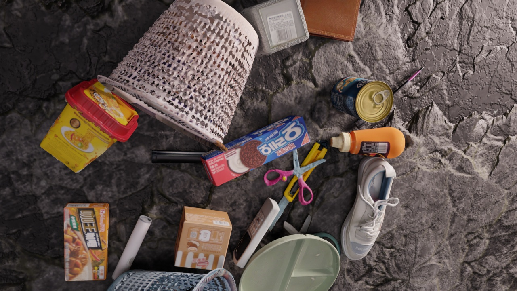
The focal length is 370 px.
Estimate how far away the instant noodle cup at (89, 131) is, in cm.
62.6
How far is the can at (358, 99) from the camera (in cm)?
71.3
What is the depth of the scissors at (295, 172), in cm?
76.3
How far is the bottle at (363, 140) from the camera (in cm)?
76.9
